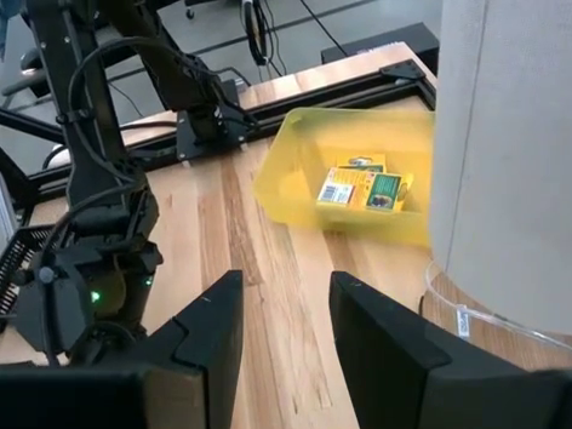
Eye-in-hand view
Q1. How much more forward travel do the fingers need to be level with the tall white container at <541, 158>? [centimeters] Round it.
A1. 6 centimetres

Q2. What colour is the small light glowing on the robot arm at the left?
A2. Green

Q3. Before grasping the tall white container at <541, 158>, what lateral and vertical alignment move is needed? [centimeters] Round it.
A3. 11 centimetres to the right, 2 centimetres up

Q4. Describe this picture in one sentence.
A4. A robot gripper's black fingers point over a wooden table that holds a yellow bin with small boxes in it, with a large pale rounded object on the right and a black robot arm on the left.

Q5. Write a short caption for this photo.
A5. Robot gripper above a wooden worktable

